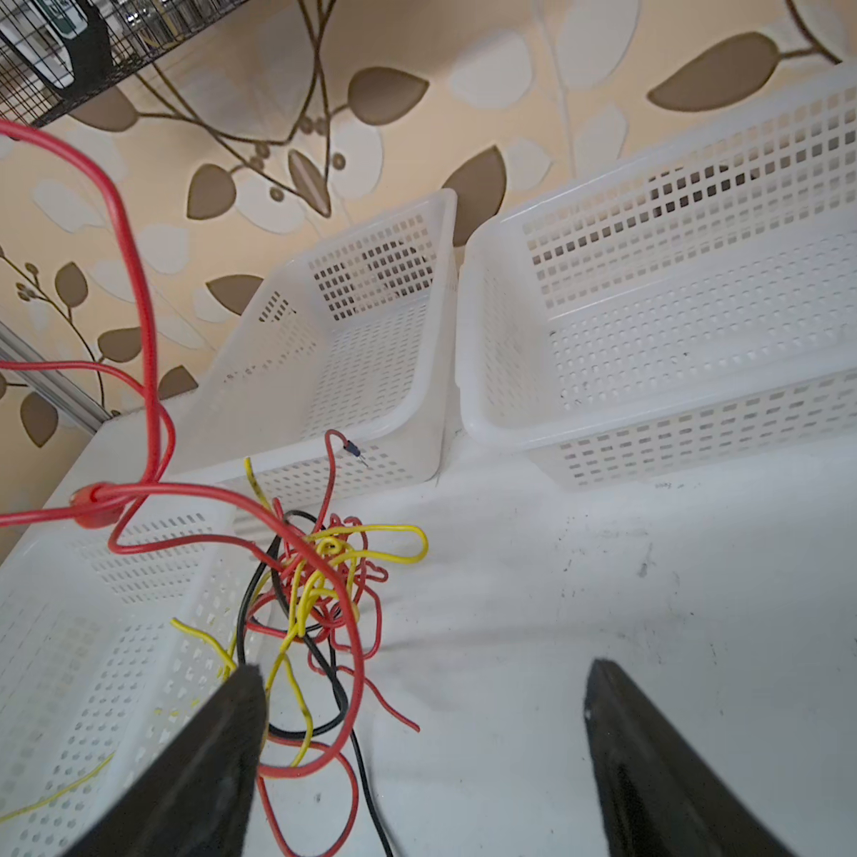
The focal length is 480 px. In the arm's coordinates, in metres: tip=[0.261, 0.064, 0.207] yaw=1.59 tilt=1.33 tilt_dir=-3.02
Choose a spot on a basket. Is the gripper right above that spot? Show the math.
Basket: pixel (820, 269)
Where the gripper would land: (606, 856)
Offset right in the picture: about 0.253 m
Offset up in the picture: about 0.304 m
Picture right, in the arm's axes = (cos(yaw), sin(yaw)) = (cos(1.59), sin(1.59)) = (-0.019, 1.000)
Picture up, in the arm's axes = (-sin(yaw), cos(yaw)) = (-1.000, -0.019)
Move = offset right * picture right + offset up * picture up = 0.253 * (-0.019, 1.000) + 0.304 * (-1.000, -0.019) = (-0.309, 0.247) m
Goal = tip + move = (0.261, 0.064) + (-0.309, 0.247) = (-0.048, 0.311) m
Distance to move = sqrt((-0.309)^2 + 0.247^2) = 0.396 m
Lined up (within 0.02 m)? 0.396 >= 0.02, so no
